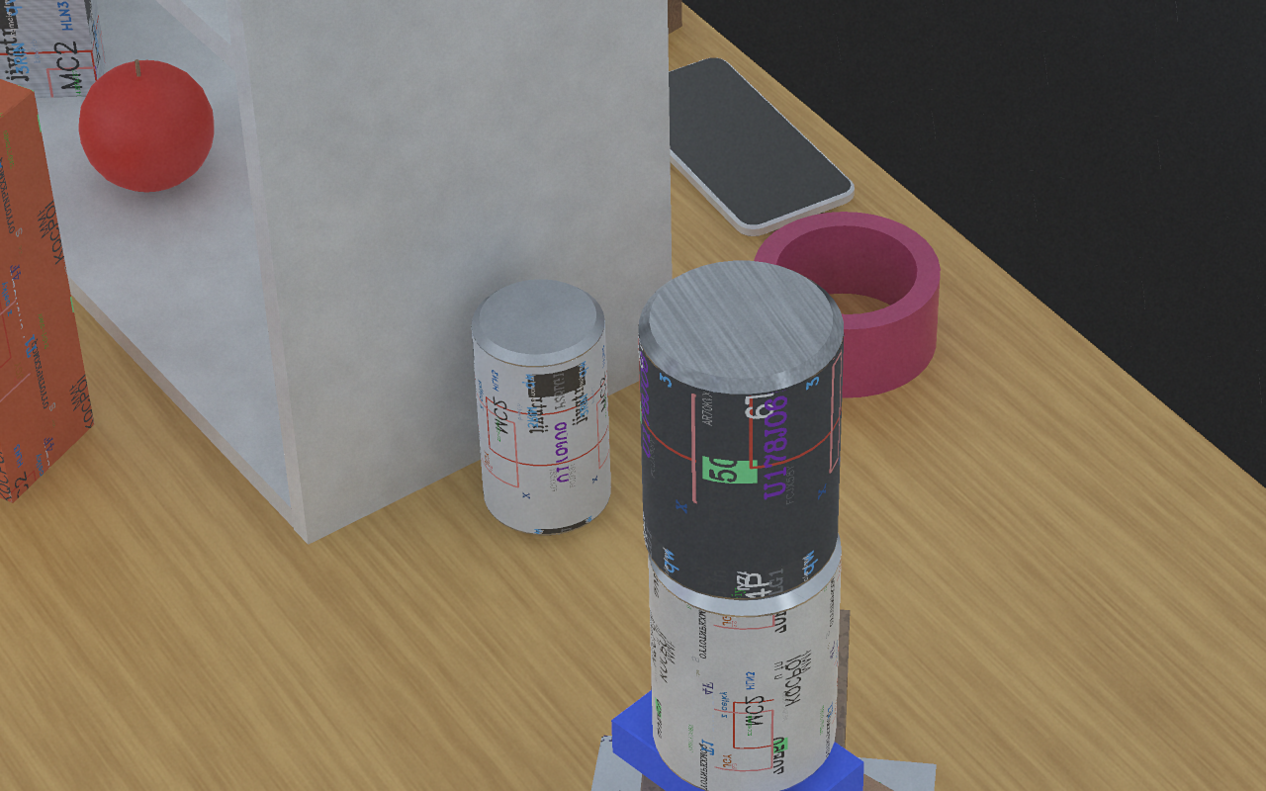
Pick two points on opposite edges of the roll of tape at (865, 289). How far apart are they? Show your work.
True size ≈ 10.7 cm
Endpoints: (817, 214), (920, 373)
Size in pixels = √((920 - 817)² + (373 - 214)²) = 189 px
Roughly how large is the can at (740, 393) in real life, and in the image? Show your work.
True size ≈ 12.6 cm
Endpoints: (740, 261), (740, 599)
Size in pixels = 599 - 261 = 338 px
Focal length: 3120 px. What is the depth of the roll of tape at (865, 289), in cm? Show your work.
Distance from the camera = focal length × true size / size in pixels = 3120 × 10.7 / 189 = 176.6 cm
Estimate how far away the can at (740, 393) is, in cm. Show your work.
Distance from the camera = focal length × true size / size in pixels = 3120 × 12.6 / 338 = 116.3 cm
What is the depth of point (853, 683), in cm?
151.6
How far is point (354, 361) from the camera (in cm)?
154.5
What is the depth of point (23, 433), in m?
1.612
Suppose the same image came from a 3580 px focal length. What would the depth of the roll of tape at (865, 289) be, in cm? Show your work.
Distance from the camera = focal length × true size / size in pixels = 3580 × 10.7 / 189 = 202.7 cm
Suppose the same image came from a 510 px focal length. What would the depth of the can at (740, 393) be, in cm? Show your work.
Distance from the camera = focal length × true size / size in pixels = 510 × 12.6 / 338 = 19.0 cm
